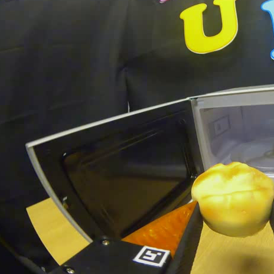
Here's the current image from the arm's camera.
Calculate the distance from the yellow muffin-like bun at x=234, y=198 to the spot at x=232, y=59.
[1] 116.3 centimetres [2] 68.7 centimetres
[2] 68.7 centimetres
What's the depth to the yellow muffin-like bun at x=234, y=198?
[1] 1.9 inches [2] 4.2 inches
[2] 4.2 inches
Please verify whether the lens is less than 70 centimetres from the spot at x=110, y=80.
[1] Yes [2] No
[2] No
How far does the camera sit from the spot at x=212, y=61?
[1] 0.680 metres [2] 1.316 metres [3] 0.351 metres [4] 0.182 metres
[1] 0.680 metres
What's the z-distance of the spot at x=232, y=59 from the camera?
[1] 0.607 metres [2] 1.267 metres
[1] 0.607 metres
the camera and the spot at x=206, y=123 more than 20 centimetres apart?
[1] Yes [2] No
[1] Yes
